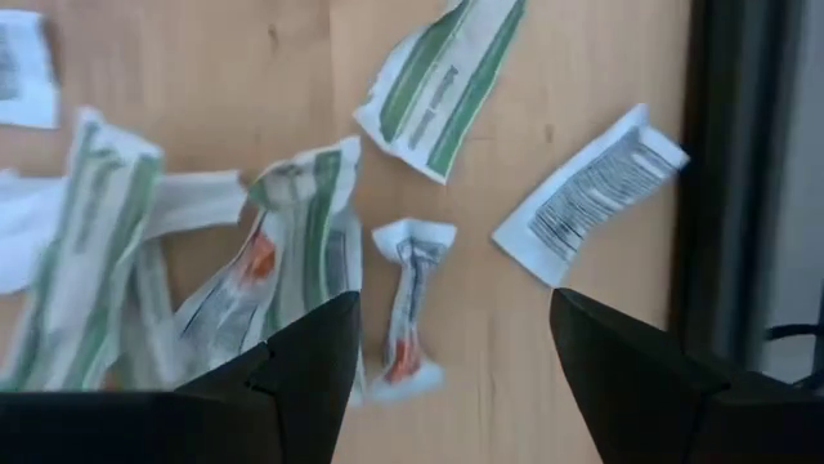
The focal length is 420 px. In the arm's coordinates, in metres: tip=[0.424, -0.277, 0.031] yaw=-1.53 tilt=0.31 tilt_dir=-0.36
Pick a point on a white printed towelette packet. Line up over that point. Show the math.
White printed towelette packet: pixel (627, 161)
Where the gripper would land: (436, 284)
Offset right in the picture ~ 0.061 m
Offset up in the picture ~ 0.041 m
Picture right, in the arm's axes = (cos(yaw), sin(yaw)) = (cos(-1.53), sin(-1.53)) = (0.041, -0.999)
Picture up, in the arm's axes = (-sin(yaw), cos(yaw)) = (0.999, 0.041)
Move = offset right * picture right + offset up * picture up = 0.061 * (0.041, -0.999) + 0.041 * (0.999, 0.041) = (0.043, -0.059) m
New position = tip + move = (0.424, -0.277) + (0.043, -0.059) = (0.467, -0.336) m
Distance to move = sqrt(0.043**2 + (-0.059)**2) = 0.073 m
Lined up before the move (within 0.02 m)? 0.073 >= 0.02, so no
